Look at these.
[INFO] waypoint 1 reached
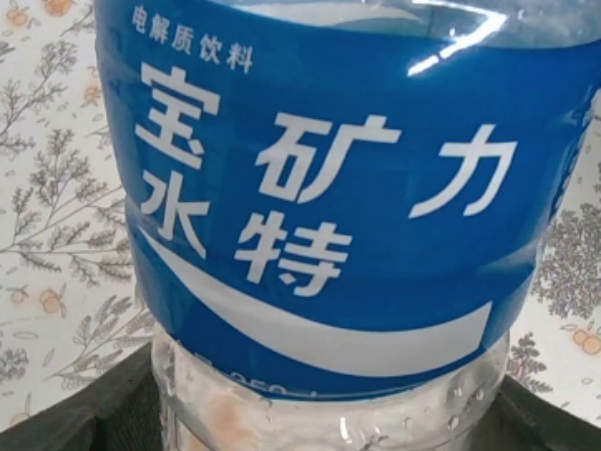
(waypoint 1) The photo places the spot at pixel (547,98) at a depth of 6.7 cm.
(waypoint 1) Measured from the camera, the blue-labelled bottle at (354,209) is 6.4 cm away.
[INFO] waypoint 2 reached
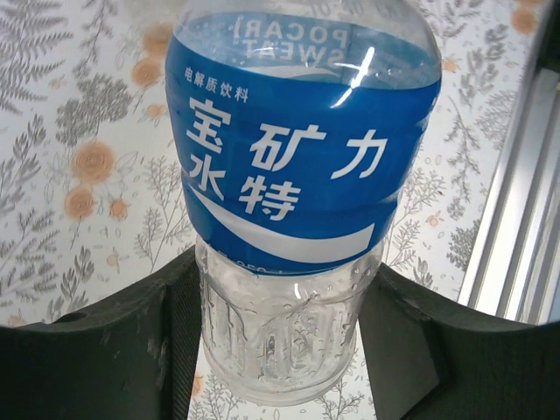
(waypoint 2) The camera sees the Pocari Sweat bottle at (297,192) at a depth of 6.5 cm.
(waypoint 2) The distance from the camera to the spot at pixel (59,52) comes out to 34.9 cm.
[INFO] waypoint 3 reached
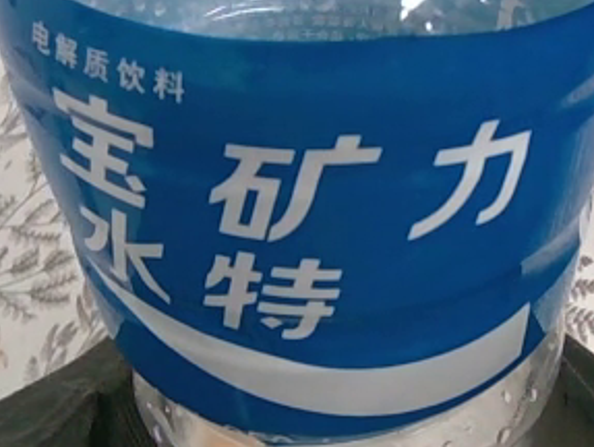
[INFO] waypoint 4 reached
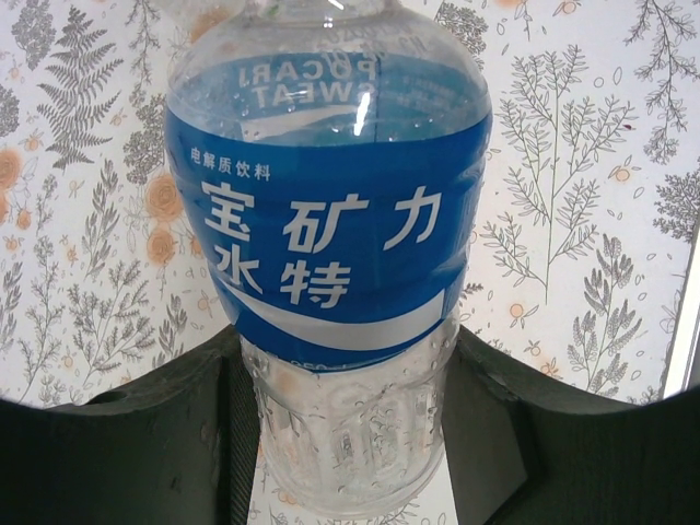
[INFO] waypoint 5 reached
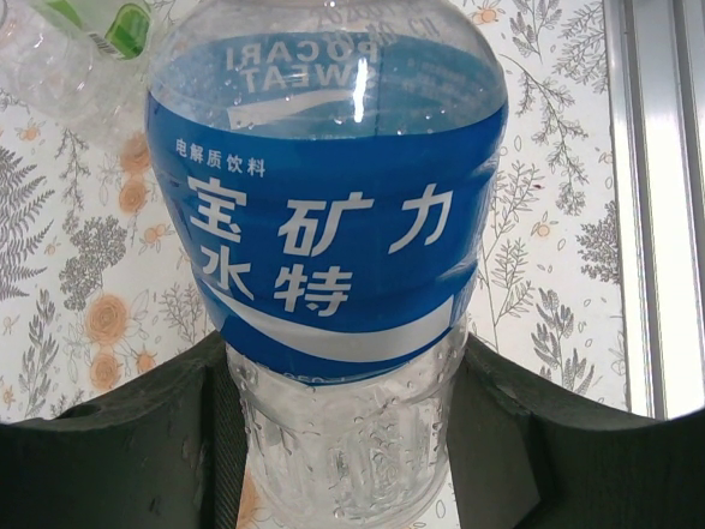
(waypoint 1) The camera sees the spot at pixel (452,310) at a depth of 7.8 cm.
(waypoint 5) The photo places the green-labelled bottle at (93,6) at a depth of 34.7 cm.
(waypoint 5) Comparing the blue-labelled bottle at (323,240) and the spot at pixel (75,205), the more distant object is the spot at pixel (75,205).
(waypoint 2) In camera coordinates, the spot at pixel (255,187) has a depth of 6.5 cm.
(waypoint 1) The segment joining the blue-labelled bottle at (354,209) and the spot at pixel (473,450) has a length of 7.4 cm.
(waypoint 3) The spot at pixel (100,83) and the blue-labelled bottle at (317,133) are 1.8 cm apart.
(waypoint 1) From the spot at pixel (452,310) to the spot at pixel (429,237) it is 1.4 cm.
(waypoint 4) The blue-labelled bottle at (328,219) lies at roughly 6.2 cm from the camera.
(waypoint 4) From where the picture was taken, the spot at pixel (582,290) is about 26.9 cm away.
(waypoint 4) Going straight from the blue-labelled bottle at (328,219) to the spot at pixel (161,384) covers 5.0 cm.
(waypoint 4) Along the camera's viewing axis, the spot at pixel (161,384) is 8.3 cm out.
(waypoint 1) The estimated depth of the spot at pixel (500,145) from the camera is 6.5 cm.
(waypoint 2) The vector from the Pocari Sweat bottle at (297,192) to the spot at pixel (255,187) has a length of 0.8 cm.
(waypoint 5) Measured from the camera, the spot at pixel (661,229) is 29.6 cm away.
